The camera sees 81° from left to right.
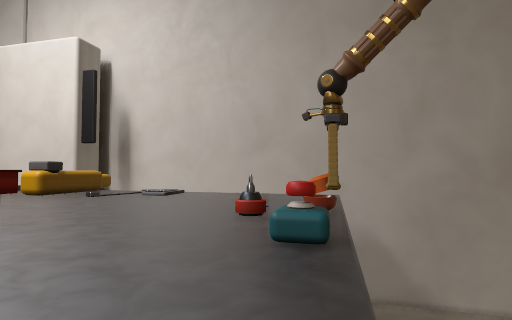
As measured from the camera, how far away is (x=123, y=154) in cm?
280.5

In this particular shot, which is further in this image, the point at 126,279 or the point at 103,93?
the point at 103,93

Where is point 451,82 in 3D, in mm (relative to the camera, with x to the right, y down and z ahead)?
(1398, -554, 2161)

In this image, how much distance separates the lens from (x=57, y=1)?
3.053 meters

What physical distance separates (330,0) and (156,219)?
228.5cm

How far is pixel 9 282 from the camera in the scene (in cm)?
35.9

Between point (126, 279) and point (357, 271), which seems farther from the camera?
point (357, 271)

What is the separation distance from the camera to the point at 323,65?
2.385 m

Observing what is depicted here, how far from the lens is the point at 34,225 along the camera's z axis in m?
0.728

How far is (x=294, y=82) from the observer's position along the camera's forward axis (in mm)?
2437

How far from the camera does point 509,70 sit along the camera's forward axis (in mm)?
2076

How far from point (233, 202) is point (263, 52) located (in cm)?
165.8

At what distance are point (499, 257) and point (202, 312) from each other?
251.3 centimetres

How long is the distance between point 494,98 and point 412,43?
0.674 m

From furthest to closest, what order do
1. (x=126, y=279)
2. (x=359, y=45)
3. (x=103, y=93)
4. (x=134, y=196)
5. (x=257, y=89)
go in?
(x=103, y=93) → (x=257, y=89) → (x=134, y=196) → (x=359, y=45) → (x=126, y=279)

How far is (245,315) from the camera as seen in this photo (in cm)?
27.8

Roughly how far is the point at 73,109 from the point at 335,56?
2162 millimetres

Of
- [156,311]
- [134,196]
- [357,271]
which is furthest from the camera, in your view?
[134,196]

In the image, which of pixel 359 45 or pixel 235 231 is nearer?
pixel 235 231

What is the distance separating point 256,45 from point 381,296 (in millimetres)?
2188

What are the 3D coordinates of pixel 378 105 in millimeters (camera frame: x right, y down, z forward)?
(922, -410, 2276)

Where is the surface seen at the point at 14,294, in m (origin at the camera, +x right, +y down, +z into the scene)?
(-0.259, 0.144, 0.325)

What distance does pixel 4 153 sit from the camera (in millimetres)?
2648
